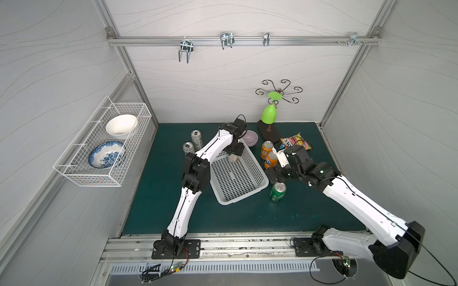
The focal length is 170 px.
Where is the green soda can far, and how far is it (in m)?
(278, 191), 0.812 m
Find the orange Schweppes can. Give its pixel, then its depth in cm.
(270, 161), 93.8 cm
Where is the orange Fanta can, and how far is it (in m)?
(267, 146), 0.990 m
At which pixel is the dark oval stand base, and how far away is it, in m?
(268, 132), 1.186 m
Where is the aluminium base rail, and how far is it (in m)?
(254, 247), 0.768 m
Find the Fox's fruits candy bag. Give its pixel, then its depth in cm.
(296, 140), 111.4 cm
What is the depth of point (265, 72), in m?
0.988
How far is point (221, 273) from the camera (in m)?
0.701
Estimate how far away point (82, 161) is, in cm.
61.4
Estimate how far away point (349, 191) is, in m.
0.476
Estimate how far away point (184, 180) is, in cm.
62.7
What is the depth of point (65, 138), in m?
0.589
